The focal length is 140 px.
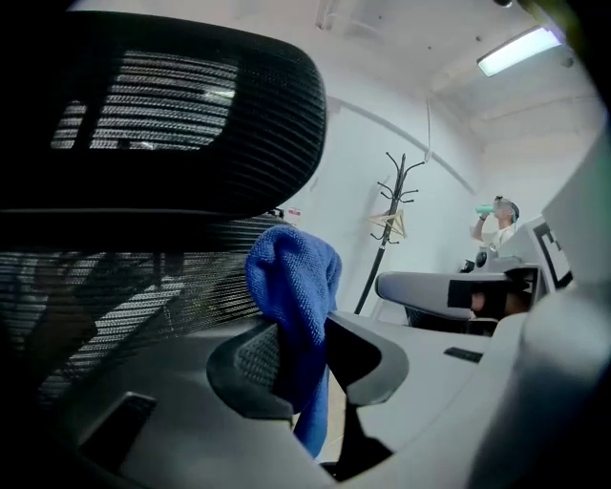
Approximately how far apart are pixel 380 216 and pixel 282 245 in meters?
1.174

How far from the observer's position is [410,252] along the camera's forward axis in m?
1.300

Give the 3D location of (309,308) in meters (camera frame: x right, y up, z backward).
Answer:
(0.003, -0.037, -0.076)

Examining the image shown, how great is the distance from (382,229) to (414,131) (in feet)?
3.765

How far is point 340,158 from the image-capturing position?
1.100 m

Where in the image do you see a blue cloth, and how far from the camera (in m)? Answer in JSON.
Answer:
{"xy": [297, 271], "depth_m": 0.079}

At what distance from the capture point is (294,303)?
0.253 feet

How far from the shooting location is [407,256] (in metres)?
1.303

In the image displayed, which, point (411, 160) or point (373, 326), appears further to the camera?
point (411, 160)

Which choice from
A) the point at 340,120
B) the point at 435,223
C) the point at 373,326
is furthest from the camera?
the point at 435,223

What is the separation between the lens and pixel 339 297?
1.321 m

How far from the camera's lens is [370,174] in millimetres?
1138

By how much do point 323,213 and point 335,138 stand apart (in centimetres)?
66.7

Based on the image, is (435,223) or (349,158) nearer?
(349,158)

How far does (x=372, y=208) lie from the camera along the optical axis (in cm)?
119.1

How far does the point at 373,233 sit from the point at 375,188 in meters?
0.404

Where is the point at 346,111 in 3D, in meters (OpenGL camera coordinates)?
(0.385, 1.207, -1.021)

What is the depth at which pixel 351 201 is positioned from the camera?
3.836ft

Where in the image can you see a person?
(505, 232)
